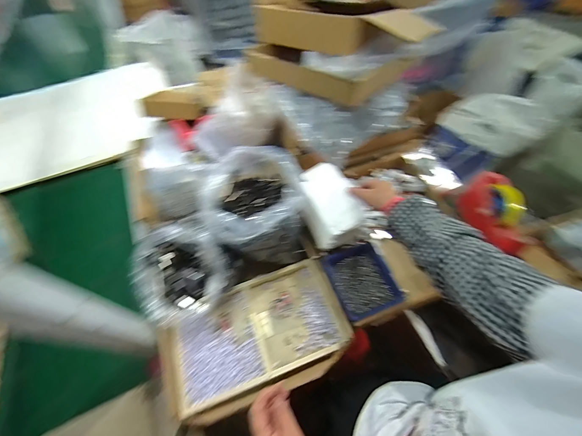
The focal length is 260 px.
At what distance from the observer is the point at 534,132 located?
1.155m

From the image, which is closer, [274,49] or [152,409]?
[152,409]

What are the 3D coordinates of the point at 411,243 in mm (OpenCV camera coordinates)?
(201, 43, 425)

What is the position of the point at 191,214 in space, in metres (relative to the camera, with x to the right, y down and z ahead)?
(-0.237, -0.008, 0.611)

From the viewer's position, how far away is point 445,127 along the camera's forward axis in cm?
120.4

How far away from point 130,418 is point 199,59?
208.7 cm

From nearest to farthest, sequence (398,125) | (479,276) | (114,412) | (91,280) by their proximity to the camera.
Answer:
(479,276) → (114,412) → (398,125) → (91,280)

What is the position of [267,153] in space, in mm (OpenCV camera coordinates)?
(-50, -136, 539)

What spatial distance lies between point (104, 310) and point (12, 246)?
23.24 inches

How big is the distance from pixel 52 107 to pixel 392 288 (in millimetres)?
1506

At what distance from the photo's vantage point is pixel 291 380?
46.8 centimetres

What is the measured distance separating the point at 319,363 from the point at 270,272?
0.693 feet

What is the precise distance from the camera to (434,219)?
408 millimetres

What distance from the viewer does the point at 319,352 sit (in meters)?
0.498

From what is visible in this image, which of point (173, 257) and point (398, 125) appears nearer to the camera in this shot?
point (173, 257)

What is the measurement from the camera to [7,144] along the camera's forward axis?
90.6 centimetres

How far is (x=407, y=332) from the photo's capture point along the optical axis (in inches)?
33.56

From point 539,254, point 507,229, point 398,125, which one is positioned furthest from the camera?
point 539,254

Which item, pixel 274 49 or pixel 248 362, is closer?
pixel 248 362

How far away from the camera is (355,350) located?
2.676 feet

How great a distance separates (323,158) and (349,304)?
13.25 inches

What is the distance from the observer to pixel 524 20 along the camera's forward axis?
1.738m

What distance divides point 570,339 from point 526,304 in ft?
0.137
